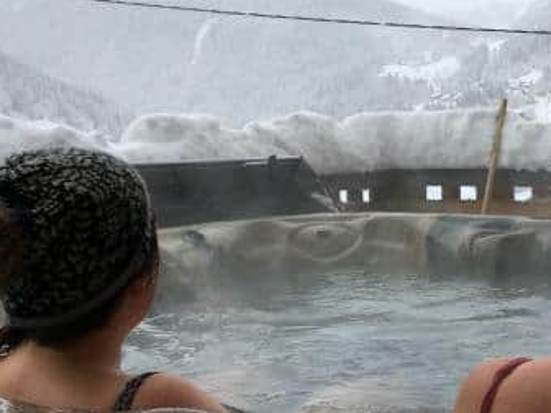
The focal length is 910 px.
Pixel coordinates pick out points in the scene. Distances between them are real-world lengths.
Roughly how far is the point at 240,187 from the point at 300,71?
10.7m

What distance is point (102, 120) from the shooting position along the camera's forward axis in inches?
488

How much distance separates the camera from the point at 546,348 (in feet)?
8.02

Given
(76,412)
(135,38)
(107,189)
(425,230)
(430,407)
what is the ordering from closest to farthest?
(76,412) → (107,189) → (430,407) → (425,230) → (135,38)

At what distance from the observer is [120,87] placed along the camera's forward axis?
17360 millimetres

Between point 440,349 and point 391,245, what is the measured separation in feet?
3.87

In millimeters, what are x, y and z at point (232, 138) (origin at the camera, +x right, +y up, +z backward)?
(-247, 393, -5350)

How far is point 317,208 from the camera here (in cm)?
481

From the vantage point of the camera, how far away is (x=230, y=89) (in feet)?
53.1

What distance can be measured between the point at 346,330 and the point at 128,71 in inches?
595

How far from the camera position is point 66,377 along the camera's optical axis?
3.64ft

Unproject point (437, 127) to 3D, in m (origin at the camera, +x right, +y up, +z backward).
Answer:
(1.01, 0.50, -5.65)

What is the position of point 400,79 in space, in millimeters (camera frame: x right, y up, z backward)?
(1562, 1578, -11277)

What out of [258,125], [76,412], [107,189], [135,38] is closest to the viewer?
[76,412]

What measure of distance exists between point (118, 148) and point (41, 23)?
1302 cm

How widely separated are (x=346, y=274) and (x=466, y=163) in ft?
6.80

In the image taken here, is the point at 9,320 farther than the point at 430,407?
No

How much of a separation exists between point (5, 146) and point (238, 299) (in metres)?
1.48

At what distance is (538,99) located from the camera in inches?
257

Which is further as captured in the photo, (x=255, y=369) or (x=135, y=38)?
(x=135, y=38)

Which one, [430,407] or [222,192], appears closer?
[430,407]

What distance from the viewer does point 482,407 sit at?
3.59 feet

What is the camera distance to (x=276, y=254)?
3.64m
